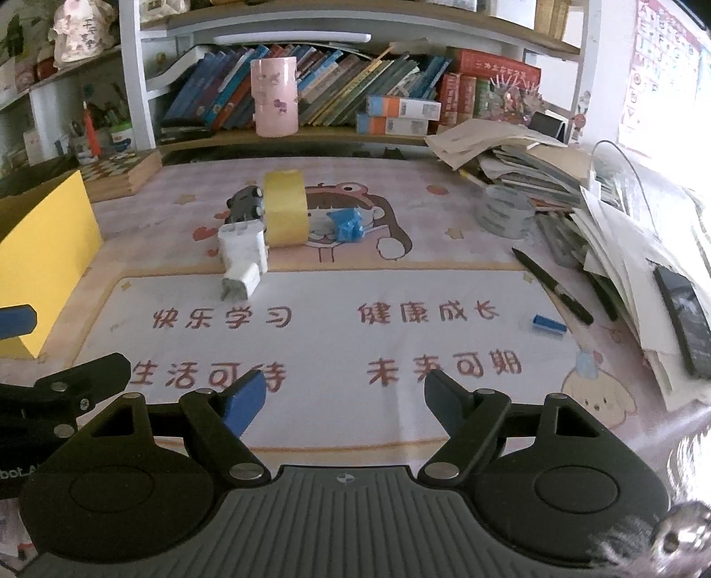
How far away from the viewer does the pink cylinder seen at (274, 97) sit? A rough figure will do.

Around 0.52 m.

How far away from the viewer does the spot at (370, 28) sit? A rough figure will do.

Around 0.57 m.

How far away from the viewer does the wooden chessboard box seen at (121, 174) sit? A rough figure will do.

Around 0.46 m.

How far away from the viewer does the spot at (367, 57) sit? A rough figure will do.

Around 0.53 m.

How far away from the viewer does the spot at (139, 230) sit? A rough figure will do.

Around 0.39 m.

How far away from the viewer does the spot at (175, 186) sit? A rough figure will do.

Around 0.50 m.

